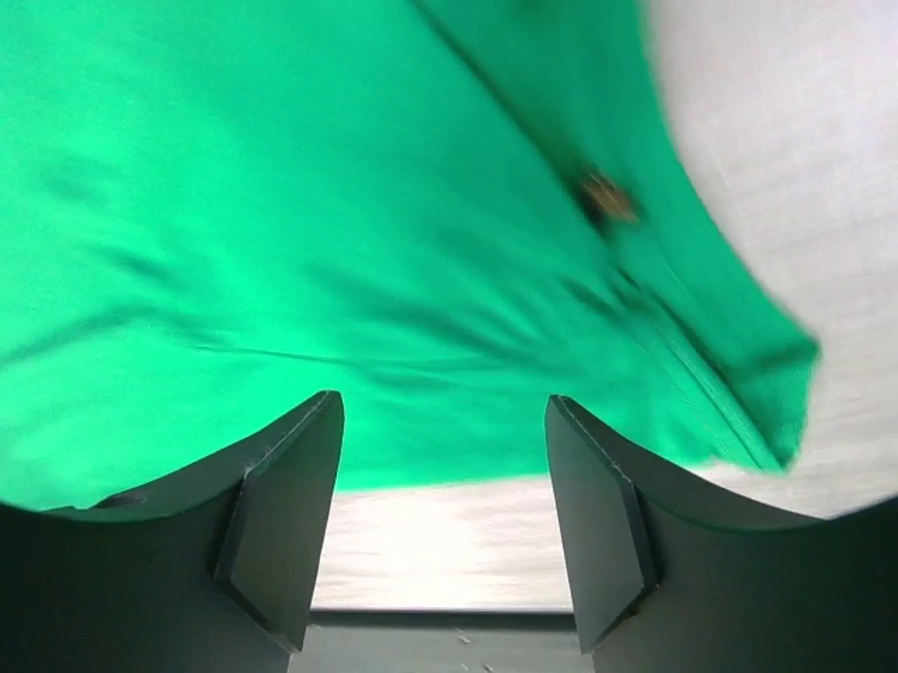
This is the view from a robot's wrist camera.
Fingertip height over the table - 2.3 in
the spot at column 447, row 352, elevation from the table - 0.0 in
